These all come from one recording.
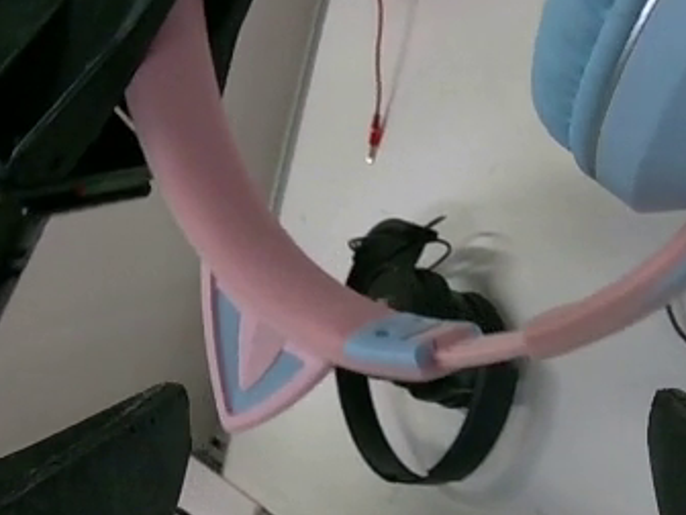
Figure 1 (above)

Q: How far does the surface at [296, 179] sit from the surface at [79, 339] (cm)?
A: 25.0
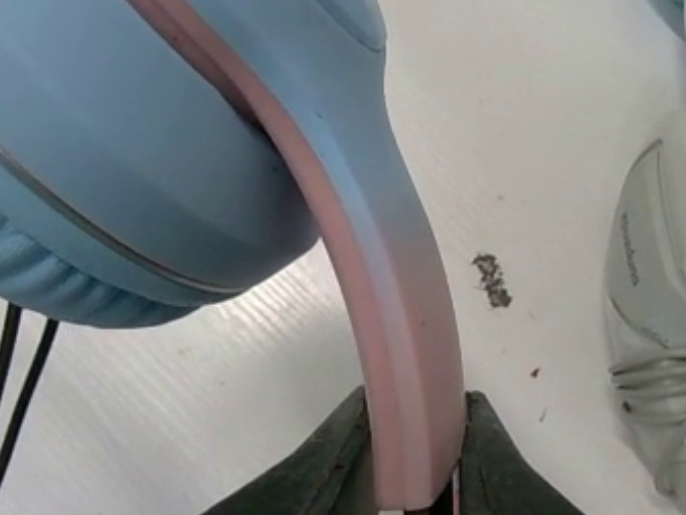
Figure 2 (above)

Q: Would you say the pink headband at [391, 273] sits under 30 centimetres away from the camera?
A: yes
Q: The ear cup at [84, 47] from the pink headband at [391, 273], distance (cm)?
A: 4.3
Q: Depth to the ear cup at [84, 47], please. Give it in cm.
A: 9.2
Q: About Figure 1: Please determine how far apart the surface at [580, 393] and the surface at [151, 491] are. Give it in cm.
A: 29.7
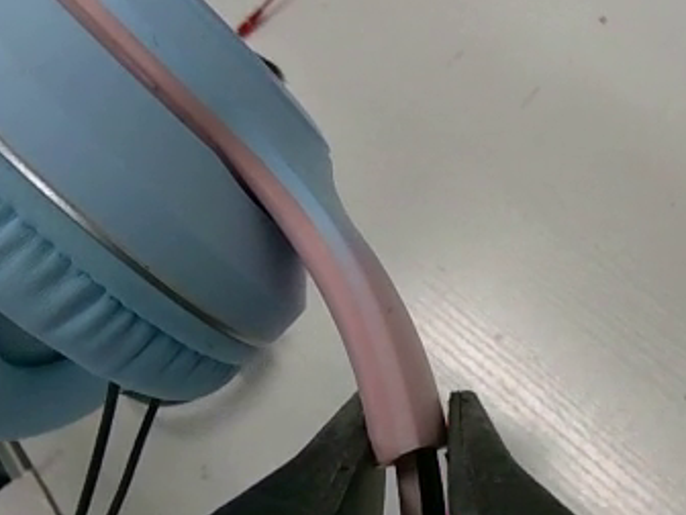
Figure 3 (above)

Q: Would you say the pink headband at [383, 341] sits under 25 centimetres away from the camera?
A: yes
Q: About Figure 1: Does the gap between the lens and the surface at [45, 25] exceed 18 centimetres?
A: yes
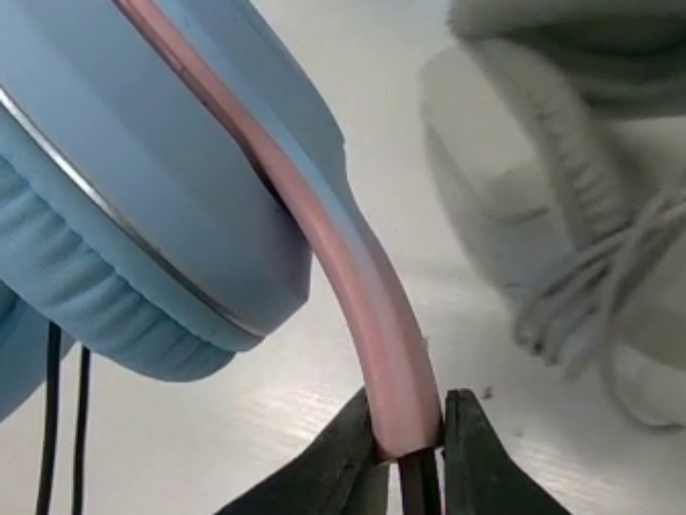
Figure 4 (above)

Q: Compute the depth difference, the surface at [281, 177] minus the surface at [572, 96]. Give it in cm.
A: -13.5
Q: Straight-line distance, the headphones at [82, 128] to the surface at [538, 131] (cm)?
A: 17.5
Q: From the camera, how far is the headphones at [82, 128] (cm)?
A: 10.4
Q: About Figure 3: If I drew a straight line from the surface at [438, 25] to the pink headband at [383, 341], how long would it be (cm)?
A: 46.5
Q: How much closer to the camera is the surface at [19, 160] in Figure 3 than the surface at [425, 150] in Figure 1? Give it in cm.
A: 45.6
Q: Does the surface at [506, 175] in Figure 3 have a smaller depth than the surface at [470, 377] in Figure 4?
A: no
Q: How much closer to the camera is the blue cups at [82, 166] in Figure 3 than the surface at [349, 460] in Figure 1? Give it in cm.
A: 44.6
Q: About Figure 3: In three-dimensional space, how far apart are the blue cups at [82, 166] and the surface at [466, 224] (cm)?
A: 37.1
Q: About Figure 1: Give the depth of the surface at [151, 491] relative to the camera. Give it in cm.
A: 13.5
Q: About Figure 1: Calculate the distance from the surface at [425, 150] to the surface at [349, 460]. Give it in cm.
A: 22.3
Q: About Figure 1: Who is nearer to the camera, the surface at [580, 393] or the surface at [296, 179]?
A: surface at [580, 393]
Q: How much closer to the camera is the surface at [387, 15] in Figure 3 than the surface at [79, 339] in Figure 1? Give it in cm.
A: 19.9
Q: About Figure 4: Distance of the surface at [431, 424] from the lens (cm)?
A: 11.2
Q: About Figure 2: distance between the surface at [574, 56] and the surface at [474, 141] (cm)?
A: 7.1
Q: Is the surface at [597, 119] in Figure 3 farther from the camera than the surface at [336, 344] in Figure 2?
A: yes
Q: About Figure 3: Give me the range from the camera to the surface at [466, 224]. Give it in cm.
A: 46.5
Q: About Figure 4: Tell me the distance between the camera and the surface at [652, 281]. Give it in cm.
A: 30.4
